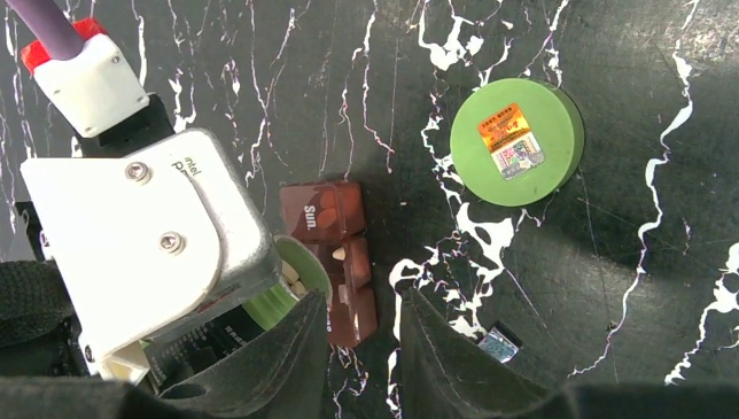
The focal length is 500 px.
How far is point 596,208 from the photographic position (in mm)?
197

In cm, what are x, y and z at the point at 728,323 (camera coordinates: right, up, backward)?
(13.1, -4.2, -17.8)

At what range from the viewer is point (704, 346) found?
18.4 cm

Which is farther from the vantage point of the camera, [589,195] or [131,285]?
[589,195]

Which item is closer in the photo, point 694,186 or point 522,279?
point 694,186

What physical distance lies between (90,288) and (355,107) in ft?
0.562

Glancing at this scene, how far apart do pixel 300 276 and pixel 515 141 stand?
12.1cm

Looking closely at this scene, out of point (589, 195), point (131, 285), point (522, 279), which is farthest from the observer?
point (522, 279)

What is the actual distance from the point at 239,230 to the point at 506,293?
0.147 meters

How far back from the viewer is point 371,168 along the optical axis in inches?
10.00

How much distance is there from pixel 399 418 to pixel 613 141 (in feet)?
0.601

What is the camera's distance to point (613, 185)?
7.57 inches

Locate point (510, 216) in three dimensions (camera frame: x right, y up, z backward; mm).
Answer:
(61, -3, -218)

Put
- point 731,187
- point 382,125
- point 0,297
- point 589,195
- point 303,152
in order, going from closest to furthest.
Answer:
point 0,297 < point 731,187 < point 589,195 < point 382,125 < point 303,152

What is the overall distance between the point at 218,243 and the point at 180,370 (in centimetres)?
14.1

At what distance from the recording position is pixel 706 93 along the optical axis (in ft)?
0.561

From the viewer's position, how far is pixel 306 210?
25.3cm

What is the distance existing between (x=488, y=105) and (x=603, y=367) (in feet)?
0.395

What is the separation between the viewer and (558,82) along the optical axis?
0.647ft

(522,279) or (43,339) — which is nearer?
(43,339)

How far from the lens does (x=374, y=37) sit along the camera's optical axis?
0.239m

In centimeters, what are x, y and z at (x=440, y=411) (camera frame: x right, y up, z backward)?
(0.9, -2.7, -6.5)

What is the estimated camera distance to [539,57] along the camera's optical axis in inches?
7.83
